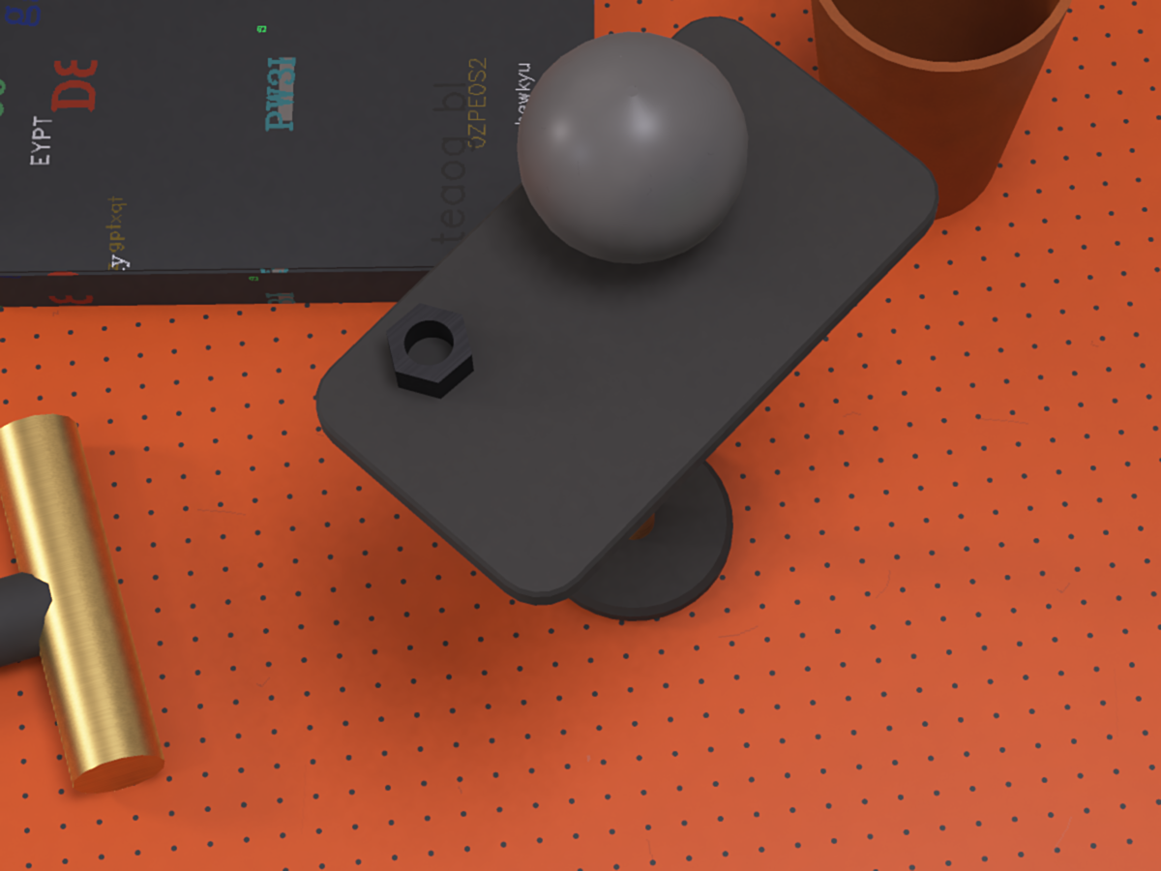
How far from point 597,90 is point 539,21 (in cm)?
23.8

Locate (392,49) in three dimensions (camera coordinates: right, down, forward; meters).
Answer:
(-0.058, -0.120, 0.980)

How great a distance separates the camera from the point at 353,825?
90.6 centimetres

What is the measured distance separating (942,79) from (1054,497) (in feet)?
0.46

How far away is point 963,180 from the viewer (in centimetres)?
95.3

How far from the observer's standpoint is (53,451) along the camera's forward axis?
92.7cm

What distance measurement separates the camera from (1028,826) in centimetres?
90.2

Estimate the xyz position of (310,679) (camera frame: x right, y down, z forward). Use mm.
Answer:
(-79, 72, 924)

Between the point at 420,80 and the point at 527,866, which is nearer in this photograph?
the point at 527,866

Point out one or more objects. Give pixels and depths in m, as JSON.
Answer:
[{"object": "nut", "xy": [424, 328], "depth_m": 0.782}]

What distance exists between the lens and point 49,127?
0.97 metres

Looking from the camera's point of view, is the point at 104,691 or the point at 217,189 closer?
the point at 104,691

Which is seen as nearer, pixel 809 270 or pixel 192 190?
pixel 809 270

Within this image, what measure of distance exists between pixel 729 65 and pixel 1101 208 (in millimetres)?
206

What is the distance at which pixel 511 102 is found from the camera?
0.97m

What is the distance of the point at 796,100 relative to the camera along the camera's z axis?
811 millimetres

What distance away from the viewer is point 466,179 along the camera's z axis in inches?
37.87

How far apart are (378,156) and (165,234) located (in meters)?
0.07
